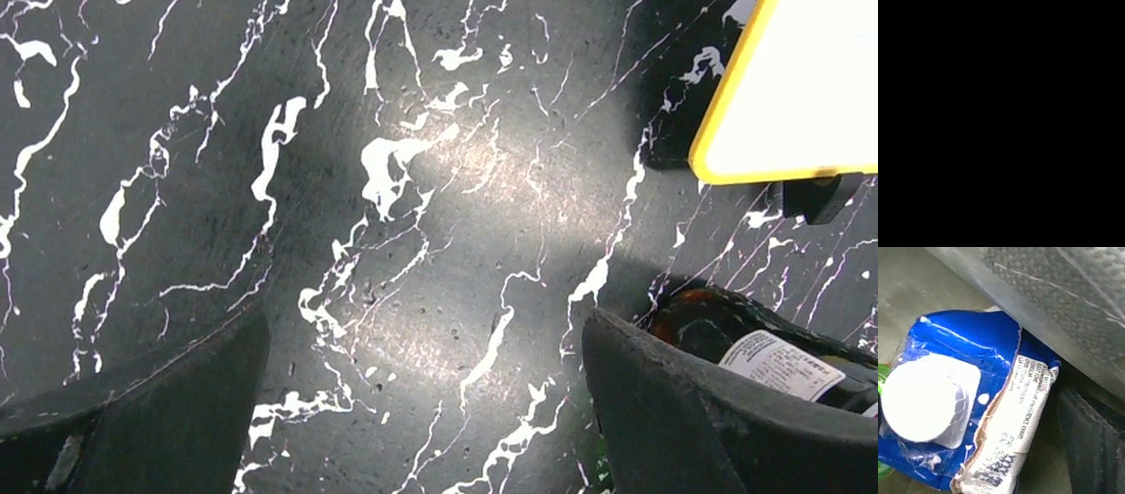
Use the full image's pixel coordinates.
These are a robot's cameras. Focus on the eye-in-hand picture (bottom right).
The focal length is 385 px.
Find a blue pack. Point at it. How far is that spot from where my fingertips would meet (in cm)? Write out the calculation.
Where the fingertips would meet: pixel (971, 396), depth ~ 14.9 cm
Blue pack: pixel (991, 428), depth ~ 13.8 cm
Ahead = object depth - fingertip depth = 13.8 - 14.9 = -1.1 cm
Right of the fingertips ~ 0.8 cm
Down from the fingertips ~ 1.0 cm
Distance = sqrt(ahead**2 + right**2 + down**2) = sqrt((-1.1)**2 + 0.8**2 + 1.0**2) = 1.7 cm
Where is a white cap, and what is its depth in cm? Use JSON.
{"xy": [929, 398], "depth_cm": 13.3}
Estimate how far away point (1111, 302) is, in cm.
7.1
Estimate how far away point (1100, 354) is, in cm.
8.6
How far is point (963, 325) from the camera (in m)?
0.14
